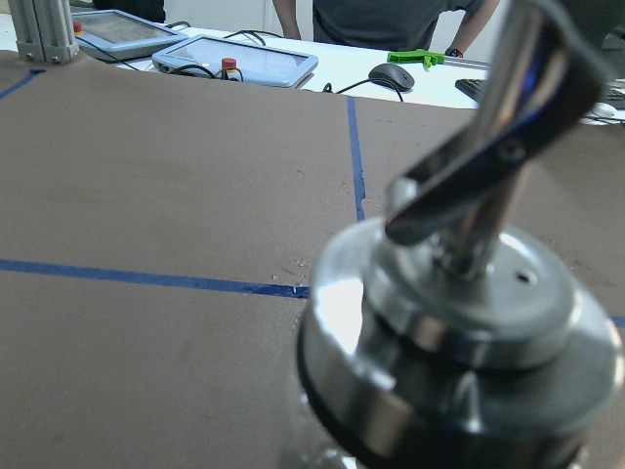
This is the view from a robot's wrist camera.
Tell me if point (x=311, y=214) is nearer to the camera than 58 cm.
Yes
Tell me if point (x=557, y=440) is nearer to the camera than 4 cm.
No
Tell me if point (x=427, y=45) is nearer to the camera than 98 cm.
No
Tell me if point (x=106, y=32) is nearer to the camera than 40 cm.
No
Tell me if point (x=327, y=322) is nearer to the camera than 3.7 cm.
No
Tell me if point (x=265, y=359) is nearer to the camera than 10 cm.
No
